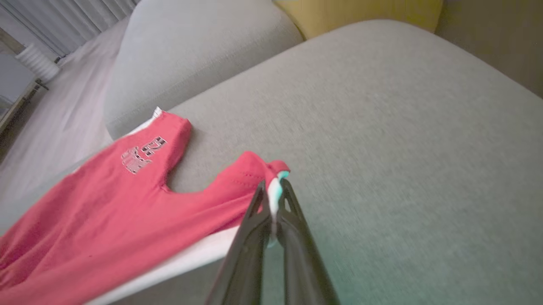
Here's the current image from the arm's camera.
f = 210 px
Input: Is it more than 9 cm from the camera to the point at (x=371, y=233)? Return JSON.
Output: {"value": true}
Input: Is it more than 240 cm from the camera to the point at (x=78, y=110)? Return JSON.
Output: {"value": false}
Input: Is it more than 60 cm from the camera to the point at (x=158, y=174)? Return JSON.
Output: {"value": false}
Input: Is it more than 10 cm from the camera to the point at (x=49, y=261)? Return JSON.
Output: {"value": true}
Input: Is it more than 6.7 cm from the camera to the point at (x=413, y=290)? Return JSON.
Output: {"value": true}
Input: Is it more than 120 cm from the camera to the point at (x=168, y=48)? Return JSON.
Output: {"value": false}
